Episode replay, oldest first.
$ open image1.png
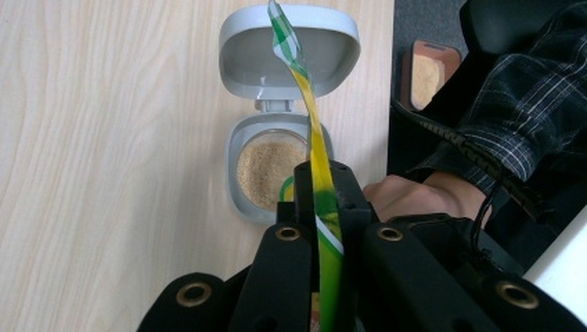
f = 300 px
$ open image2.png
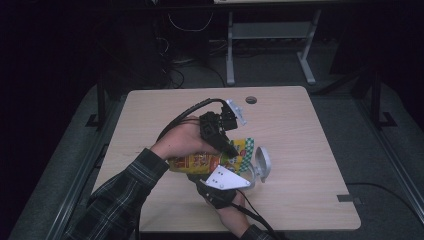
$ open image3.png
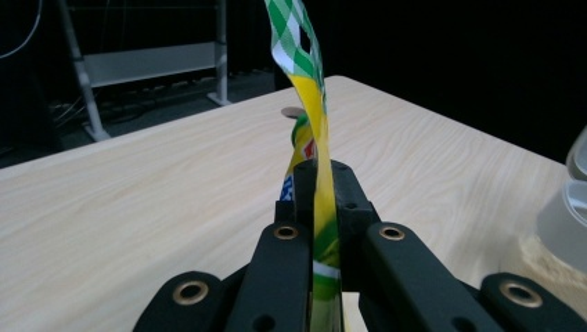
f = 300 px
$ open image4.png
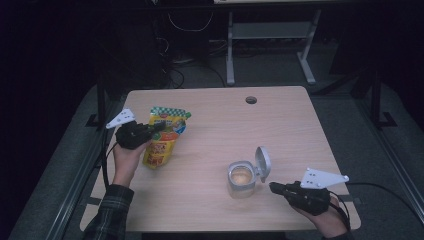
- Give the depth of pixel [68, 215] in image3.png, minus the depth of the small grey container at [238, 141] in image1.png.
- 7.8 cm
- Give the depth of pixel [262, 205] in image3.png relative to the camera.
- 33.3 cm
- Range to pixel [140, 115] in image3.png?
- 181.0 cm
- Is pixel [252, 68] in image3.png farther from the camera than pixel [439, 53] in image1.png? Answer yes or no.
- yes
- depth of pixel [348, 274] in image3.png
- 7.8 cm
